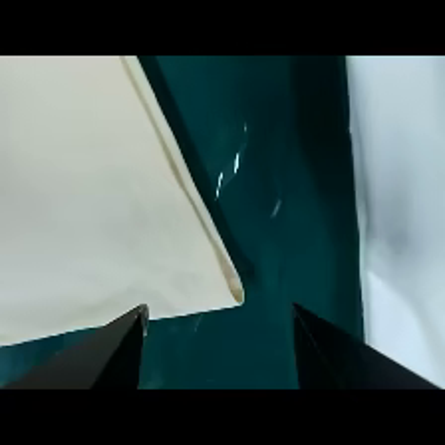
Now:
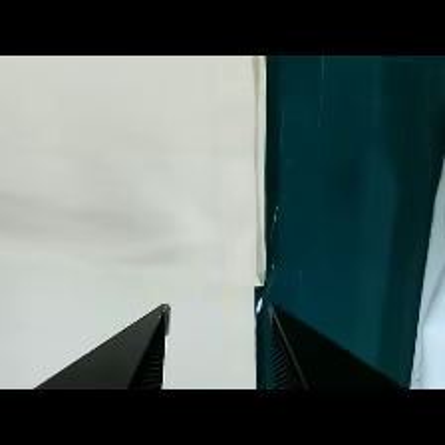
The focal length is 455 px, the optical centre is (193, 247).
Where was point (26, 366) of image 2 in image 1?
out of view
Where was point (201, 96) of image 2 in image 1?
out of view
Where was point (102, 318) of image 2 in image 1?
out of view
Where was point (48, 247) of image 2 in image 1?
out of view
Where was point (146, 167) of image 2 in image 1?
out of view
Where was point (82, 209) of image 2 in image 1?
out of view
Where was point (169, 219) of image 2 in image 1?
out of view
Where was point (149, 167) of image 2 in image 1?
out of view
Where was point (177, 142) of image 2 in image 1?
out of view
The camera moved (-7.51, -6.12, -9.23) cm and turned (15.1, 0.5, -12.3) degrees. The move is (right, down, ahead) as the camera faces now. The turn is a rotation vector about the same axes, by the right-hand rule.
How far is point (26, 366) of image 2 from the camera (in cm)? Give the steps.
Match in image 1: out of view, so can't triangulate
Depth ≈ 32.9 cm
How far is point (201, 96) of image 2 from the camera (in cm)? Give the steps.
Match in image 1: out of view, so can't triangulate
Depth ≈ 25.1 cm
